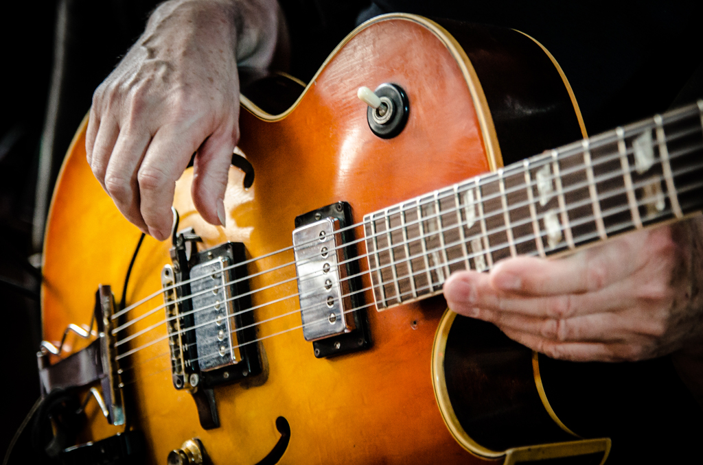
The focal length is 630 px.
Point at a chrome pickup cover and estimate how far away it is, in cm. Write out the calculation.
Position in the image: (320, 280)
Edges: (316, 222), (324, 337)
Size in pixels = √((324 − 316)² + (337 − 222)²) = 115 px
True size ≈ 7.4 cm
Distance = focal length × true size / size in pixels = 630 × 7.4 / 115 = 40.5 cm
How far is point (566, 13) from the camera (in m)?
0.504
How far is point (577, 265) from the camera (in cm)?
30.3
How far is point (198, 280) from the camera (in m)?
0.485
